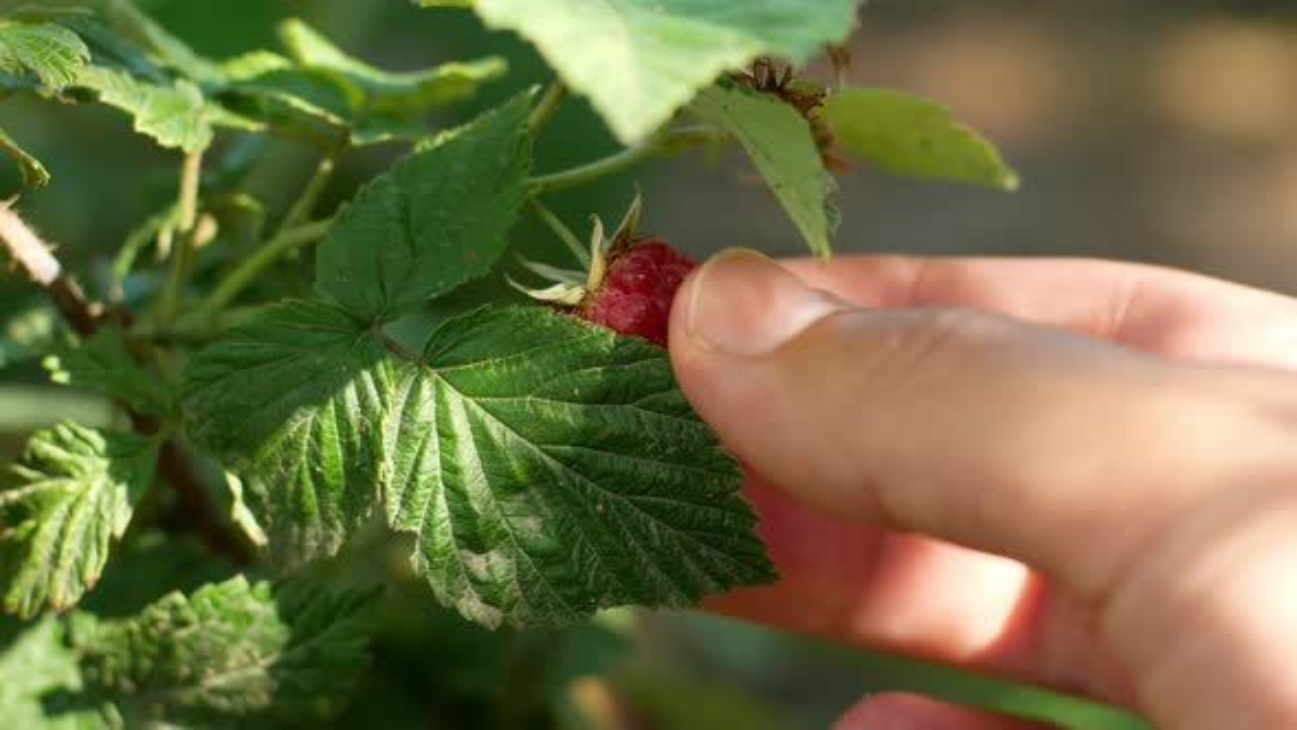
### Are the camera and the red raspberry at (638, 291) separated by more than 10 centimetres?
yep

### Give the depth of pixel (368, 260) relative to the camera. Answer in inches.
9.4 inches

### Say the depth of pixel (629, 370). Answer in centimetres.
23.1 centimetres

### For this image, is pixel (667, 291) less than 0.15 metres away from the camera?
nope

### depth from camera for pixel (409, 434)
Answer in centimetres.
23.3 centimetres

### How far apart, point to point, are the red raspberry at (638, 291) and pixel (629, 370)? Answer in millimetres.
13 millimetres

